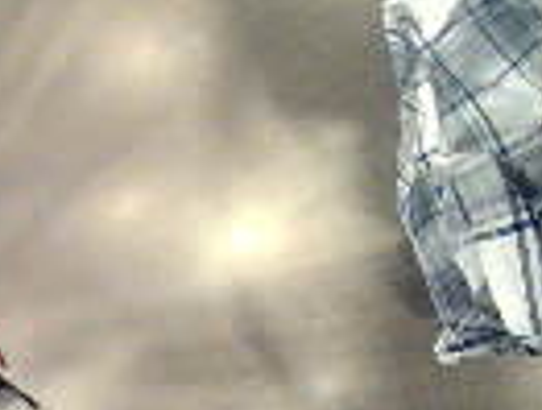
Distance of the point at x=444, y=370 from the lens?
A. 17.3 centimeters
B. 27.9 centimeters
A
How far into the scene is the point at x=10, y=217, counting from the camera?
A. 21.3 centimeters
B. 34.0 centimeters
B
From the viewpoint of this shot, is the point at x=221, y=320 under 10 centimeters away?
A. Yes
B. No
B
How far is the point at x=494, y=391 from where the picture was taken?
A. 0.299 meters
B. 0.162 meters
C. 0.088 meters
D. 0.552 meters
B
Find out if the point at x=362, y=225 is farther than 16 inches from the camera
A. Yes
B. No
B
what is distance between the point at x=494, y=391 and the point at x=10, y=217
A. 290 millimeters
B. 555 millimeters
B
